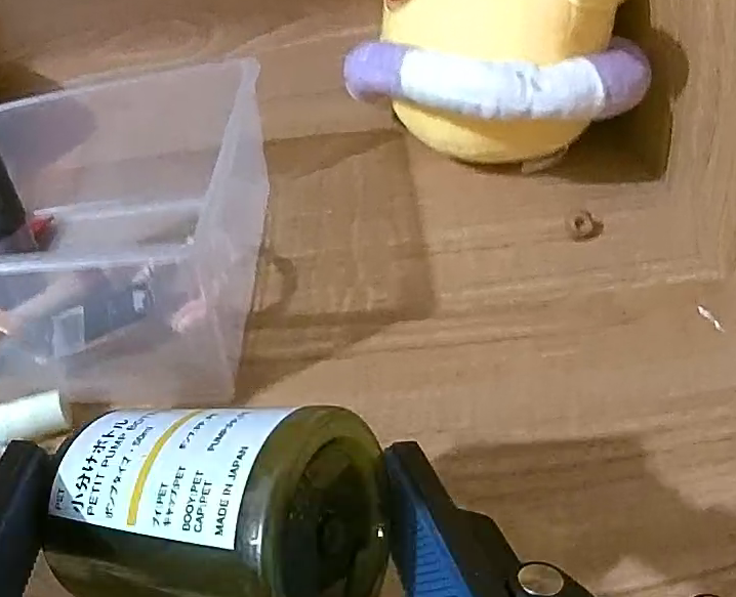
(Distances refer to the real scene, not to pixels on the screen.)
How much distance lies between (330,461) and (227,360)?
0.123 m

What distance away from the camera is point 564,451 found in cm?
20.3

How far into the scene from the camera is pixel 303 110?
1.372 ft

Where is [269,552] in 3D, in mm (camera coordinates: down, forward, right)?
(35, 81, -12)

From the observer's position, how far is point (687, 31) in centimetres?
25.9

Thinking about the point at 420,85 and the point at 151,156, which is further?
the point at 151,156

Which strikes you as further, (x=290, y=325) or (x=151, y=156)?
(x=151, y=156)

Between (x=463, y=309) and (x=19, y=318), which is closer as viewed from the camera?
(x=19, y=318)

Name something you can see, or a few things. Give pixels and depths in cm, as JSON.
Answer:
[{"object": "wooden desk", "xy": [426, 336], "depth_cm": 24.9}, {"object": "yellow plush chick", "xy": [498, 29], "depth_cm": 25.7}, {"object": "dark green pump bottle", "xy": [221, 530], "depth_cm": 8.3}]

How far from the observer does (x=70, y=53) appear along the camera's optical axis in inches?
15.49

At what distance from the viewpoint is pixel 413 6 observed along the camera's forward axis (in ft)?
0.918

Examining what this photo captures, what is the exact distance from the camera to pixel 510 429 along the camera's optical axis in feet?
0.692

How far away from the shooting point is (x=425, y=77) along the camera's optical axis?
26.2cm

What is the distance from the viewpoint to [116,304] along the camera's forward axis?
7.60 inches

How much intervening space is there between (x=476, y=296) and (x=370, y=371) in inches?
2.34

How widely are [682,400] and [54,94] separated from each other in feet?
1.077

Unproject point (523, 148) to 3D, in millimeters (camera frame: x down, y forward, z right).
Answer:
(-72, 301, 79)

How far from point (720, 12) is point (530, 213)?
5.43 inches
